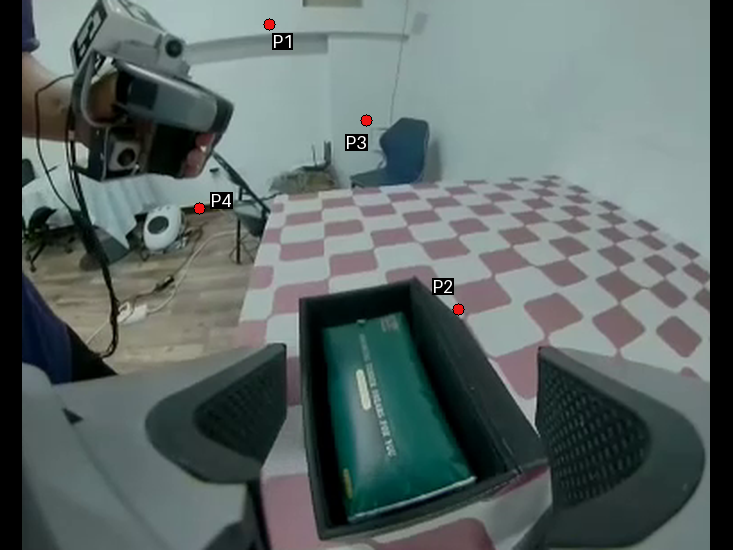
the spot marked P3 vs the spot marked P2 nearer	spot marked P2
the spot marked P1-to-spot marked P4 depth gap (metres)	0.95
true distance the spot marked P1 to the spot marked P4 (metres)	1.74
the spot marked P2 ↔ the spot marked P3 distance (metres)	2.18
